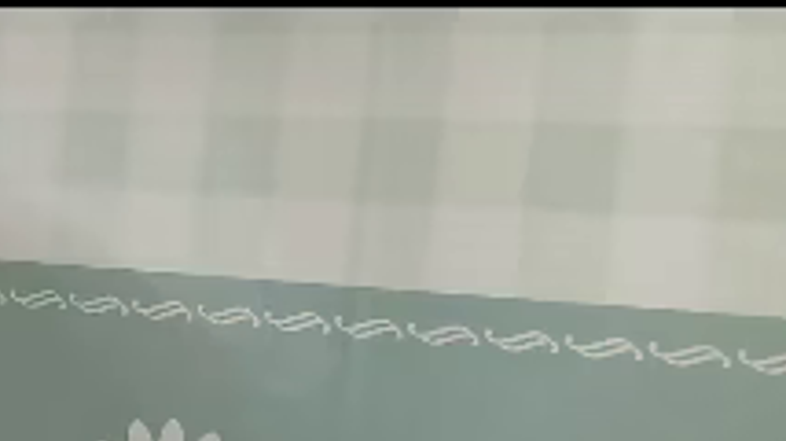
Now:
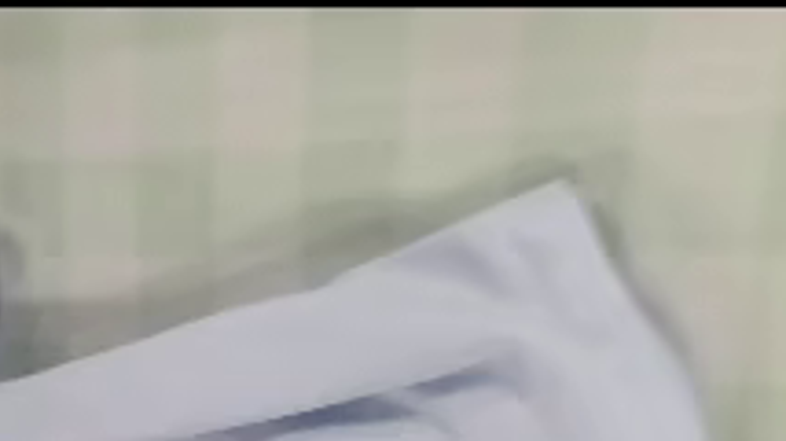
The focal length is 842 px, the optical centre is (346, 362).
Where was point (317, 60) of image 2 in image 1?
out of view
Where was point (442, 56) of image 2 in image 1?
out of view
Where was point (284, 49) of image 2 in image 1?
out of view
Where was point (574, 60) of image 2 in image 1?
out of view
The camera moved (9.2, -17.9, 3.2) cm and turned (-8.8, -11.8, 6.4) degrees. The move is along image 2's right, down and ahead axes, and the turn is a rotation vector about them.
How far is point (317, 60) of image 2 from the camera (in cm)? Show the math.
Same point in image 1: out of view, so can't triangulate
Estimated depth: about 29.7 cm
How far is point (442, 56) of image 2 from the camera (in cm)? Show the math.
Same point in image 1: out of view, so can't triangulate
Estimated depth: about 28.0 cm
